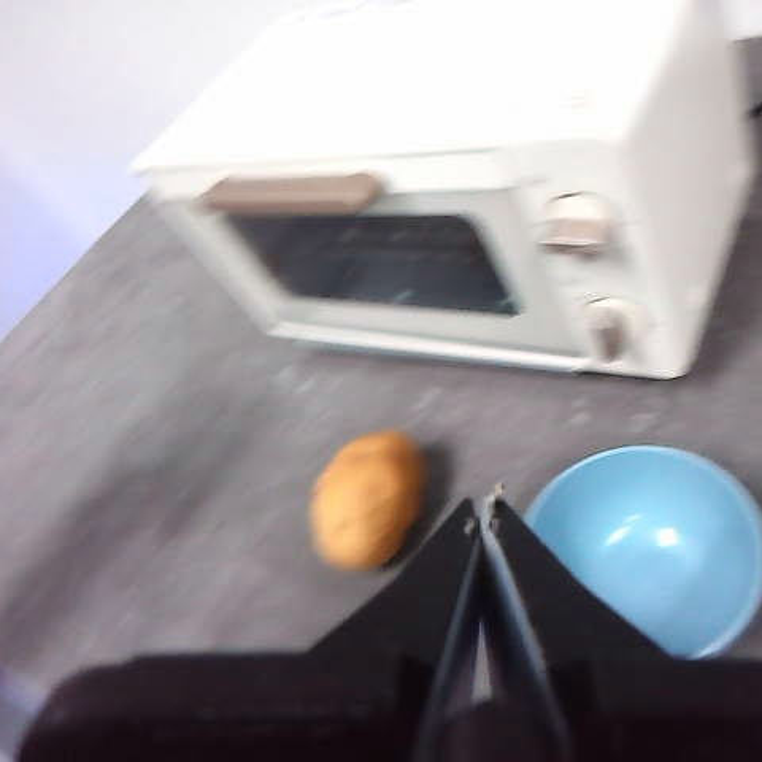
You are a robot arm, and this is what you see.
**Question:** Zoomed in at the bottom of this image and scrolling up, which of the beige handle or the potato comes into view first?
a. the beige handle
b. the potato
**Answer:** b

**Question:** Suppose you tipped the photo onto its side so its top edge faced right. Which of the potato or the beige handle would sit nearer the left edge?
a. the beige handle
b. the potato
**Answer:** b

